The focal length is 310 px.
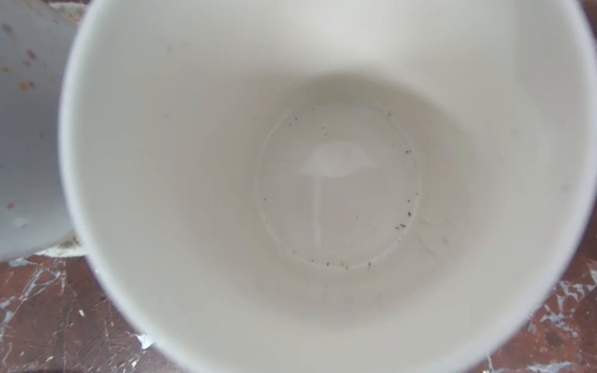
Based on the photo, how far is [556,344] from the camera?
0.448 ft

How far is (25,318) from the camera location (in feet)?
0.535

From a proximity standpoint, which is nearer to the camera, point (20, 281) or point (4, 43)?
point (4, 43)

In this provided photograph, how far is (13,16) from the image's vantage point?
8.8 cm

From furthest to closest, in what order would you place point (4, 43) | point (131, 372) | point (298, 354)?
point (131, 372), point (4, 43), point (298, 354)

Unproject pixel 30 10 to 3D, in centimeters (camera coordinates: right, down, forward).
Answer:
(-7.3, -4.6, 9.6)

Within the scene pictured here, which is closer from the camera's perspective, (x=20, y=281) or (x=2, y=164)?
(x=2, y=164)

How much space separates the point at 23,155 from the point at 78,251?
80 millimetres

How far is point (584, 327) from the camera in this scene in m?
0.135

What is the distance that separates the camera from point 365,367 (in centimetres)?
4.7

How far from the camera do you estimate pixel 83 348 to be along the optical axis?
0.160 meters

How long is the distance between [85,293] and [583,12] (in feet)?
0.888

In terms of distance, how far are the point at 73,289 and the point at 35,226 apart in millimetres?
71

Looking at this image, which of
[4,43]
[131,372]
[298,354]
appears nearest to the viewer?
[298,354]

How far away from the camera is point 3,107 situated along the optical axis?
0.264 feet

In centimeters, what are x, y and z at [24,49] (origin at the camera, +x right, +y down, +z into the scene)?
(-6.7, -3.2, 8.7)

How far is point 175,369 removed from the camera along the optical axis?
15.5 centimetres

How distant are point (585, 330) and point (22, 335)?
26.3 cm

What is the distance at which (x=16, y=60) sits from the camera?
0.084m

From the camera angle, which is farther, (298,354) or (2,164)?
(2,164)

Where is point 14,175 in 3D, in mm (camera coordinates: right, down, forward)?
(-69, -3, 88)
